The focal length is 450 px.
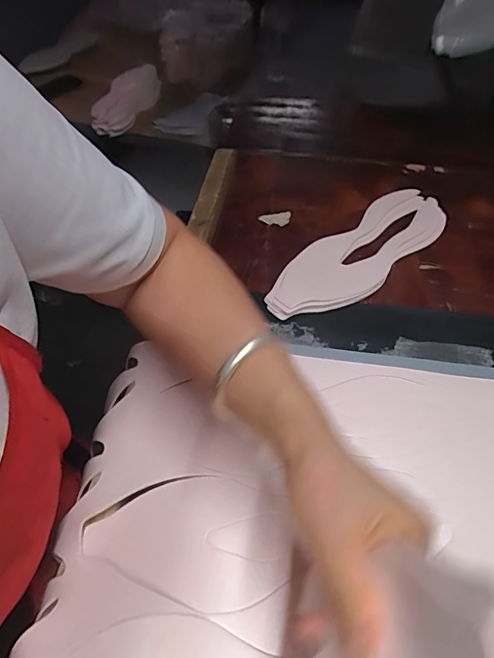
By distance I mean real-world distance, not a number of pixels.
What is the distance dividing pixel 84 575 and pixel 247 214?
1.537 ft

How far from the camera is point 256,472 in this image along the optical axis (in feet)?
1.270

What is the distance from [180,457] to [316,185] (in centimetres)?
46.4

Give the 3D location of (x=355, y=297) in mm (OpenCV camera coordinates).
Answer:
(129, -38, 532)

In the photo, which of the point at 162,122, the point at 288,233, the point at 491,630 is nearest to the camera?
the point at 491,630

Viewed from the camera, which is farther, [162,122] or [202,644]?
[162,122]

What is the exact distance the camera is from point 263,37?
114.8cm

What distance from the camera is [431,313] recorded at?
516 millimetres

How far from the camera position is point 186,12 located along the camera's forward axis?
109.7 cm

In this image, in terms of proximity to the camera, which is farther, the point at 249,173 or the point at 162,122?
the point at 162,122

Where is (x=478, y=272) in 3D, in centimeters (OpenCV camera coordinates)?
(28.8, -7.1, 55.7)

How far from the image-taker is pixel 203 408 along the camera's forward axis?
0.419 metres

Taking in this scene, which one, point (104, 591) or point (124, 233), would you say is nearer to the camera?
point (124, 233)

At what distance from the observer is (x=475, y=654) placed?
160 mm

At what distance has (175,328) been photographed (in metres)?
0.327

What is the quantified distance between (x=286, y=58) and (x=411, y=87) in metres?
0.368

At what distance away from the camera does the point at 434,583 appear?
0.187 metres

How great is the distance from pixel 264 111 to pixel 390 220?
1.193 feet

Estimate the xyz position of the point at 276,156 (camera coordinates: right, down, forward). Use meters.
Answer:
(0.050, -0.286, 0.744)

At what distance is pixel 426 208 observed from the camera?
62.8 centimetres

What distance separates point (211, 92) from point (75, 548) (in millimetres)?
1111

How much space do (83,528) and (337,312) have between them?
0.339m

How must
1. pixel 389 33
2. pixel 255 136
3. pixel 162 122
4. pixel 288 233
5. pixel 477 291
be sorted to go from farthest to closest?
1. pixel 162 122
2. pixel 389 33
3. pixel 255 136
4. pixel 288 233
5. pixel 477 291
